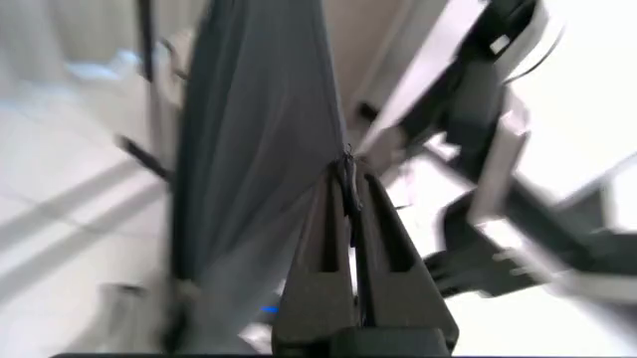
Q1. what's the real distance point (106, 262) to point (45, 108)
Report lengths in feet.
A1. ~2.4ft

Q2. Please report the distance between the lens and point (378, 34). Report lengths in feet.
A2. ~5.0ft

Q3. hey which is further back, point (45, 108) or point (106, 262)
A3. Point (45, 108)

